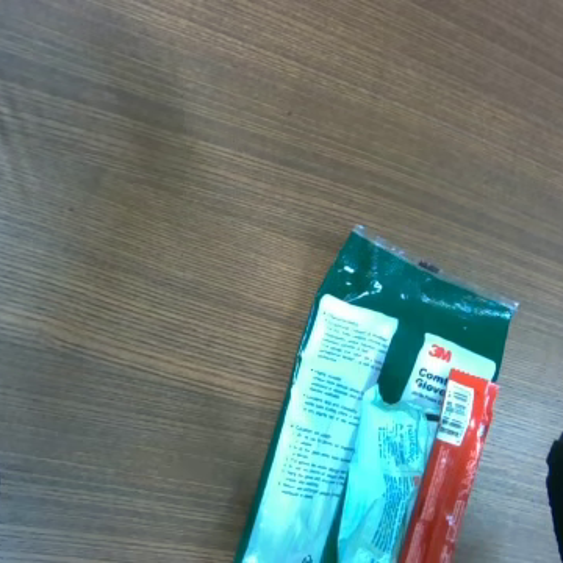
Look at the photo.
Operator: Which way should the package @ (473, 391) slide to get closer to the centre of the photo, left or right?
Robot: left
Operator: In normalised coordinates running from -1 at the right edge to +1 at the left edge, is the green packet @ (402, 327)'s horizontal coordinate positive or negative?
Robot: negative
